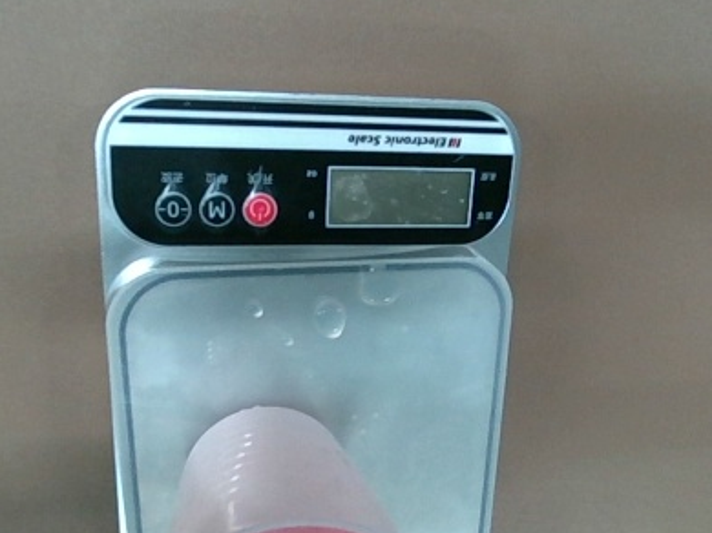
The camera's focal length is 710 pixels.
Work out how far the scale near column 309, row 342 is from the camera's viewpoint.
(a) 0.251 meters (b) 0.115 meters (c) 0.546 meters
a
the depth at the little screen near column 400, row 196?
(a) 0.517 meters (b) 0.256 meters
b
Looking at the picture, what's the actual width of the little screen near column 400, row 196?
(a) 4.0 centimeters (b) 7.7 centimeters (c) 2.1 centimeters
c
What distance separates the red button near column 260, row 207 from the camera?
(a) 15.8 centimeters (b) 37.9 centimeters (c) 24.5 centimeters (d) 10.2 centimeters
c
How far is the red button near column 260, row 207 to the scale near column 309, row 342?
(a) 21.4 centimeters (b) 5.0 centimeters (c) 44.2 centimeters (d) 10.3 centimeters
b
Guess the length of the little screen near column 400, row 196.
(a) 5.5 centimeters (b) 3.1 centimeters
a
